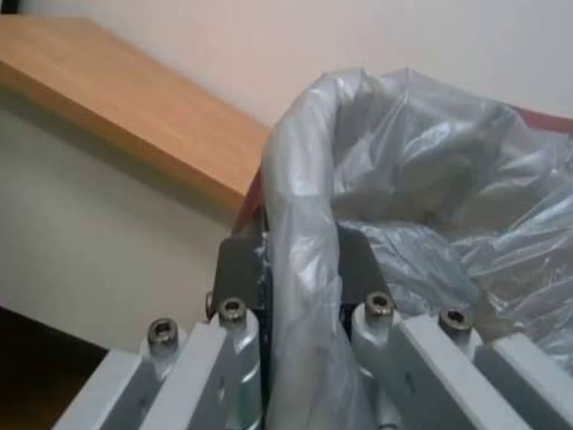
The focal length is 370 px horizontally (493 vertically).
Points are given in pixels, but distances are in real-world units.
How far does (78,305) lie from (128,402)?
0.297 meters

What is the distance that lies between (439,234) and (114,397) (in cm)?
16.6

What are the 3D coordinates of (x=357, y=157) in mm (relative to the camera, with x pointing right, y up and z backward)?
(33, 20, -172)

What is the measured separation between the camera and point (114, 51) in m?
0.463

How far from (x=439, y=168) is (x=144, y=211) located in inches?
9.38

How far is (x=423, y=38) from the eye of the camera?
64.4cm

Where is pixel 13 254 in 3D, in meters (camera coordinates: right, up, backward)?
(-0.239, -0.026, -0.301)

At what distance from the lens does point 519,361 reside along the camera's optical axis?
8.2cm

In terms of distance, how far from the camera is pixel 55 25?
0.414m

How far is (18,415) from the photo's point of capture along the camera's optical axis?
0.472m

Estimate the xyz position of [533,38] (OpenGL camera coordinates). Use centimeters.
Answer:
(44.1, 23.8, -67.2)

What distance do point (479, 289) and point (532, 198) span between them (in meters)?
0.044

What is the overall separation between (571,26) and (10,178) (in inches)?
34.00

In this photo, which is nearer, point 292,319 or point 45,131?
point 292,319

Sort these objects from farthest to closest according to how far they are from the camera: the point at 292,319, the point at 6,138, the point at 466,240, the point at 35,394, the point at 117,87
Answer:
the point at 35,394
the point at 117,87
the point at 6,138
the point at 466,240
the point at 292,319

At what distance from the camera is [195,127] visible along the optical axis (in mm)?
388

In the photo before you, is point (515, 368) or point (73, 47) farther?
point (73, 47)

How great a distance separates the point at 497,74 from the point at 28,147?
735 millimetres

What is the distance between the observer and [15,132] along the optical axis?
0.274 m

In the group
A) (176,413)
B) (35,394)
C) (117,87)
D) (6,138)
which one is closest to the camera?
(176,413)

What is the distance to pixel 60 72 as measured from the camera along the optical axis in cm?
29.3

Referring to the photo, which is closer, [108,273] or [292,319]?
[292,319]

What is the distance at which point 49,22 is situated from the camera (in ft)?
1.329
